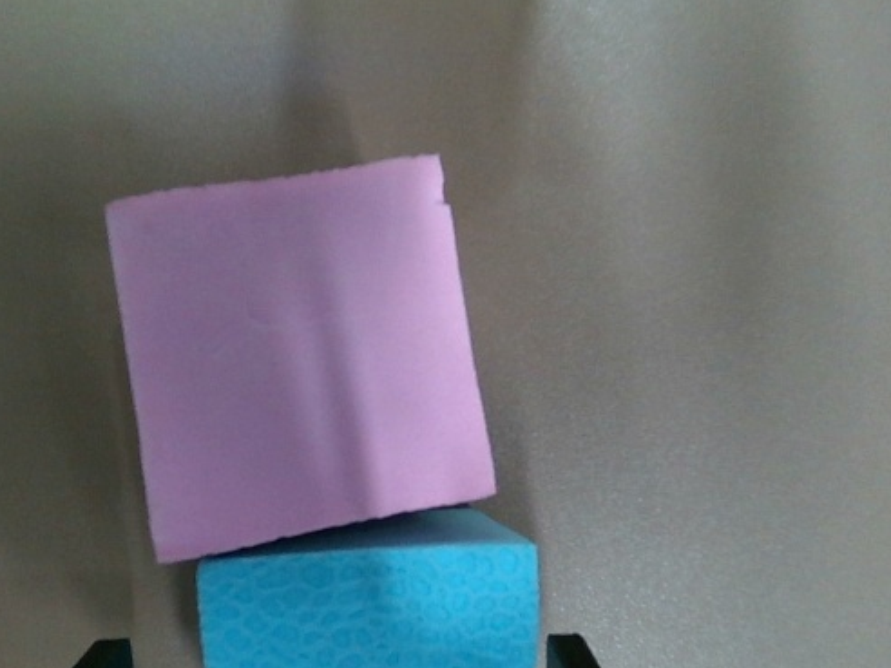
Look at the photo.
Q1. Suppose a robot must pull the pink foam cube near [294, 305], not push it, so it lines up with the image centre. Which side of the pink foam cube near [294, 305] should the gripper hold, right or left?
A1. right

Q2. Cutting away the image from the bottom up, is the light blue block near [370, 648] gone before the pink foam cube near [294, 305]?
A2. yes

